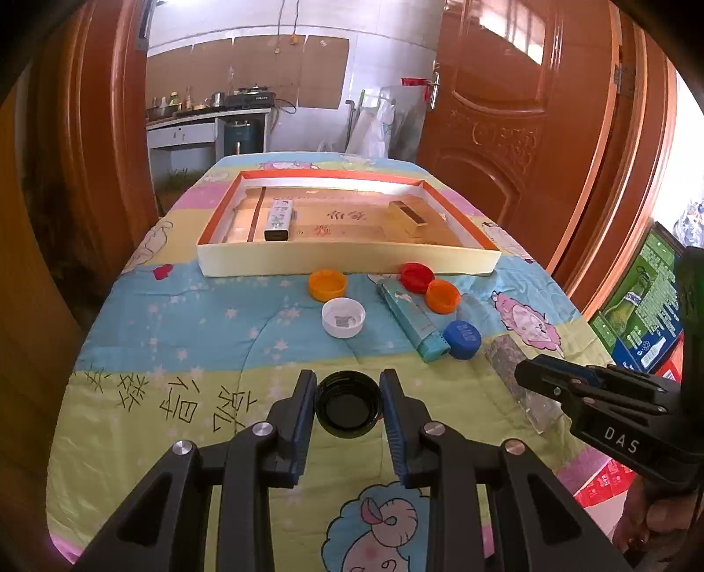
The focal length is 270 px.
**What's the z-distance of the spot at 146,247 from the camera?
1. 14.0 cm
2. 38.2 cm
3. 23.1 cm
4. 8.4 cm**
3

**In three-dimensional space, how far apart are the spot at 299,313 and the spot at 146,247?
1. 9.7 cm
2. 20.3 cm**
2

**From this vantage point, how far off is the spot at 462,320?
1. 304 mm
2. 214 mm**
2

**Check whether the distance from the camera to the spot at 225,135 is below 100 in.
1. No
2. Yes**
2

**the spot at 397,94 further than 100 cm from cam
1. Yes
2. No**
1

